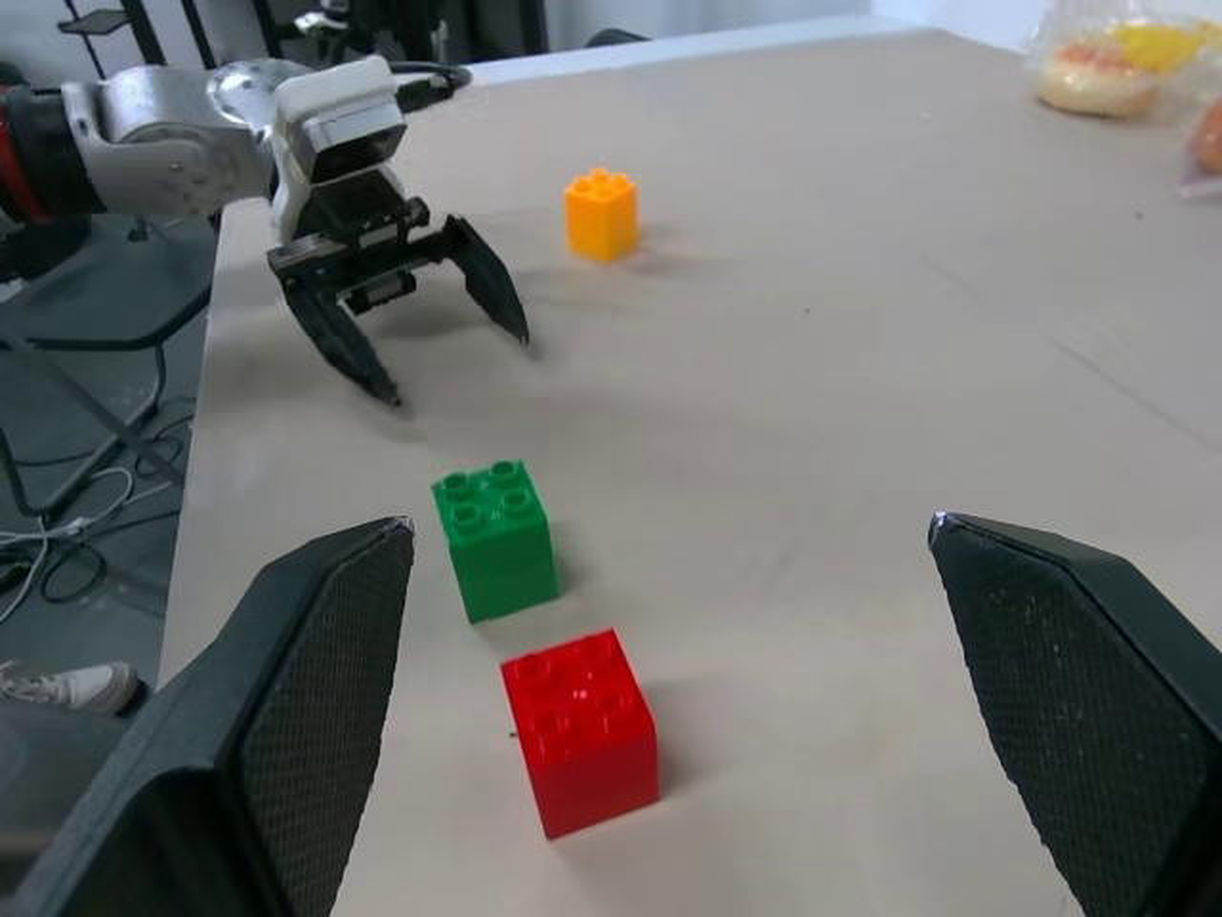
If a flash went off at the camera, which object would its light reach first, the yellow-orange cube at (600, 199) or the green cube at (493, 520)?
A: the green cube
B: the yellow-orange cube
A
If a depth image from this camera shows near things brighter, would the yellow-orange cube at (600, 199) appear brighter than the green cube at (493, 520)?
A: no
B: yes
A
